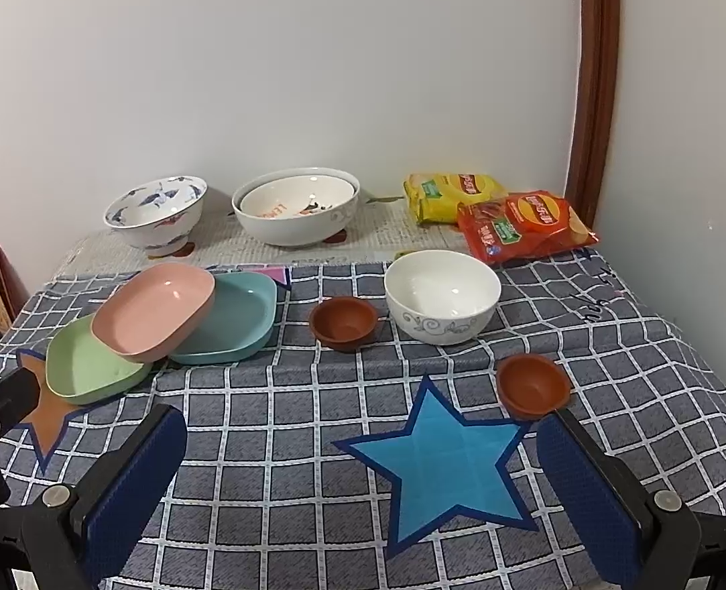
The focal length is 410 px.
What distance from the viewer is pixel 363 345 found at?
16.40 inches

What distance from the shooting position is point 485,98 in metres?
0.642

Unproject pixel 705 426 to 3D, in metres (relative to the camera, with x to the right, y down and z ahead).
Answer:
(0.342, 0.133, 0.292)

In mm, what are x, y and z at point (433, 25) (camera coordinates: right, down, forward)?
(114, -438, 563)

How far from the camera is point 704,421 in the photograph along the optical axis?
11.70 inches

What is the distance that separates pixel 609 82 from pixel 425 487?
70.9 centimetres

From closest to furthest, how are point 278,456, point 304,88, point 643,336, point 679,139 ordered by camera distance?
point 278,456 < point 643,336 < point 679,139 < point 304,88

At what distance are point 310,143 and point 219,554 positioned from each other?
0.611 m

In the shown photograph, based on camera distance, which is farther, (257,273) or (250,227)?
(250,227)

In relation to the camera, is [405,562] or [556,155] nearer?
[405,562]

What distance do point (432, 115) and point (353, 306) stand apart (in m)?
0.401

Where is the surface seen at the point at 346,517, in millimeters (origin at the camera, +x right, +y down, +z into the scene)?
(-13, 169, 282)

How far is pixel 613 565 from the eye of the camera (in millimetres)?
61

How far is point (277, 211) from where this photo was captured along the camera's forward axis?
665 mm

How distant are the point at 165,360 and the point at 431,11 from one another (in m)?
0.635

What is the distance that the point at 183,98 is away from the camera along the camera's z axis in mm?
591

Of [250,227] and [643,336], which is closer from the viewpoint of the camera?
[643,336]

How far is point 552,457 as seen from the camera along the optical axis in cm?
9.7

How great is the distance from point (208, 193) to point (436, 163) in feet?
1.354

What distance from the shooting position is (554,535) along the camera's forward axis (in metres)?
0.252

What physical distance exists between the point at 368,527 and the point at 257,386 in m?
0.170

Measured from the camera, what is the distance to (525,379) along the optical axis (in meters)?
0.364

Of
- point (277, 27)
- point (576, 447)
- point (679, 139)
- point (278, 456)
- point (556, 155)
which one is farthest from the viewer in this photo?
point (556, 155)
